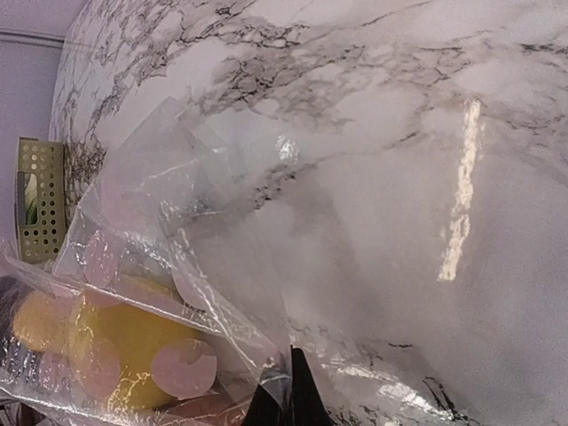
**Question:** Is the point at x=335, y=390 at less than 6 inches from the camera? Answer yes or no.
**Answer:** yes

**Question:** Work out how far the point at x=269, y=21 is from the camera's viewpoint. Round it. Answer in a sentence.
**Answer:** The range from the camera to the point at x=269, y=21 is 5 inches.

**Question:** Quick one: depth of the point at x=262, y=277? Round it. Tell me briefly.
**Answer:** The point at x=262, y=277 sits 5 inches from the camera.

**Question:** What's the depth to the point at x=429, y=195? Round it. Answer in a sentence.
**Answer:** The distance between the camera and the point at x=429, y=195 comes out to 3 inches.

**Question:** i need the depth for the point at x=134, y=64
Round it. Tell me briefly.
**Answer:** The point at x=134, y=64 sits 9 inches from the camera.

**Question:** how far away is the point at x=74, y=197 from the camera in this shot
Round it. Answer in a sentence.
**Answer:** The distance between the camera and the point at x=74, y=197 comes out to 14 inches.

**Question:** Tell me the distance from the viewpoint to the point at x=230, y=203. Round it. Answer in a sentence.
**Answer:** The point at x=230, y=203 appears at a camera distance of 5 inches.

